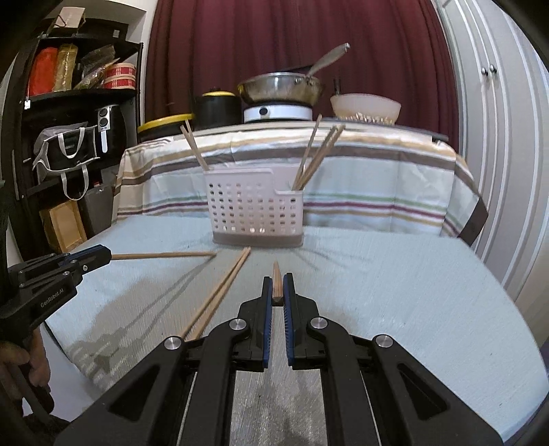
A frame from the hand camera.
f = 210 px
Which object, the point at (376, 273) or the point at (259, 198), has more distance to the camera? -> point at (259, 198)
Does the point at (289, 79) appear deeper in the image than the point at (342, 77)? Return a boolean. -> False
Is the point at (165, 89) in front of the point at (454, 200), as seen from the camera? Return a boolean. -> False
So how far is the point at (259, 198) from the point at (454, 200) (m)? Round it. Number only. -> 0.51
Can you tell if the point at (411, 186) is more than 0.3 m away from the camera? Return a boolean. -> True
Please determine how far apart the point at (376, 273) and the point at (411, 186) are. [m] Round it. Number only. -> 0.30
